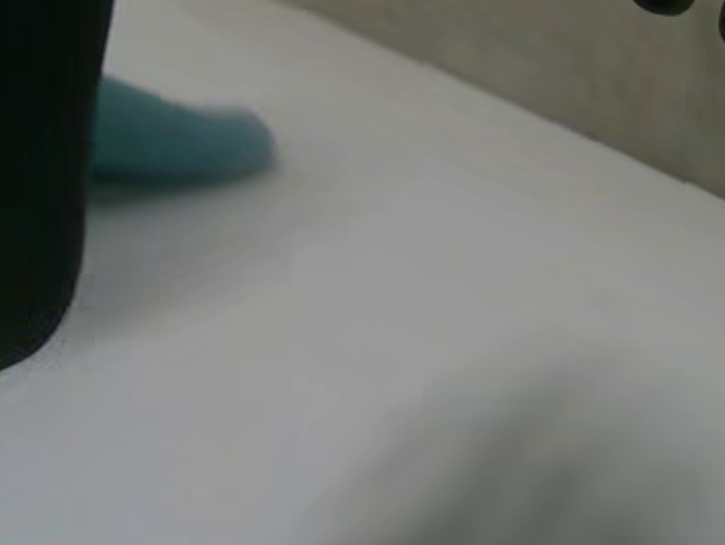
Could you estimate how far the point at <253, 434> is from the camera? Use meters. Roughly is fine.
0.27m
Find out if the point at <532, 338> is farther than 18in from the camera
no
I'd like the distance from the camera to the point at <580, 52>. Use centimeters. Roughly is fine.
63cm
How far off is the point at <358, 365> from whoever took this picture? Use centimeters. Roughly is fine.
31cm
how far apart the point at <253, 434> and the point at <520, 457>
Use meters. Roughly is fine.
0.09m
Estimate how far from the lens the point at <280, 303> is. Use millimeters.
341mm
